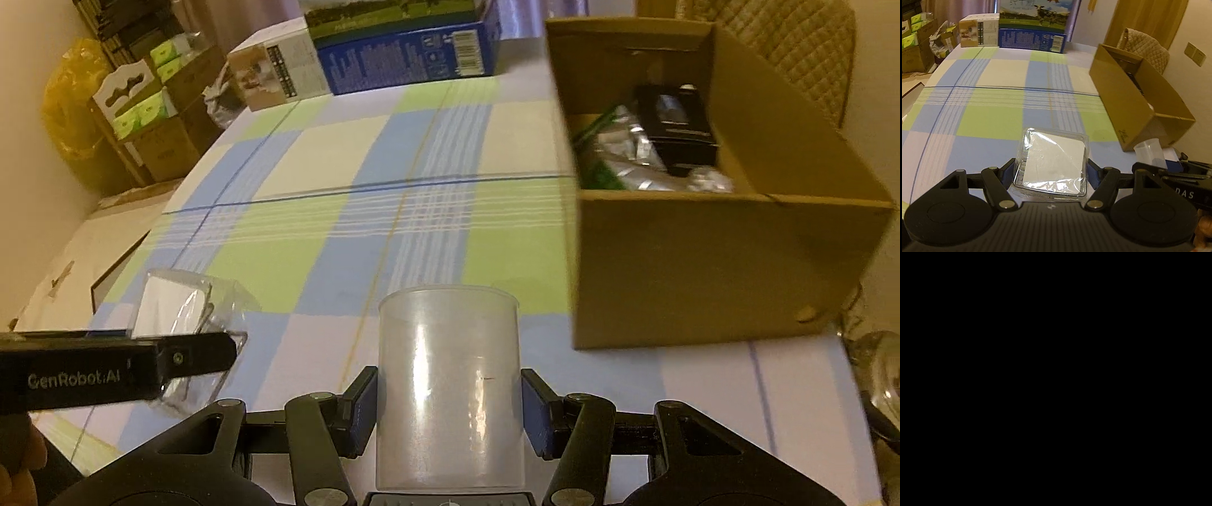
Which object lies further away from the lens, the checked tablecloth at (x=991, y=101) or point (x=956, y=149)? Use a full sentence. Between the checked tablecloth at (x=991, y=101) and point (x=956, y=149), the object deeper in the scene is the checked tablecloth at (x=991, y=101).
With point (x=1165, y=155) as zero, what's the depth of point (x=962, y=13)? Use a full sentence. The difference in camera distance, point (x=962, y=13) minus point (x=1165, y=155), is 66.0 cm.
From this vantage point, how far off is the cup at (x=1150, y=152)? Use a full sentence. The range from the camera to the cup at (x=1150, y=152) is 17.0 cm.
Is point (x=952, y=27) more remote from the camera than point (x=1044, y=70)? yes
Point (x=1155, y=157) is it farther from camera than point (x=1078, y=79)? no
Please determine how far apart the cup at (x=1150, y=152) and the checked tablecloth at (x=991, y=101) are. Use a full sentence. The cup at (x=1150, y=152) and the checked tablecloth at (x=991, y=101) sit about 35.8 cm from each other.
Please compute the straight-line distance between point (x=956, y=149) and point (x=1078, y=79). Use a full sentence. Measured point to point, point (x=956, y=149) and point (x=1078, y=79) are 42.1 cm apart.
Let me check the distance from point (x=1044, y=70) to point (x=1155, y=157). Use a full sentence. Point (x=1044, y=70) and point (x=1155, y=157) sit about 43.3 cm from each other.
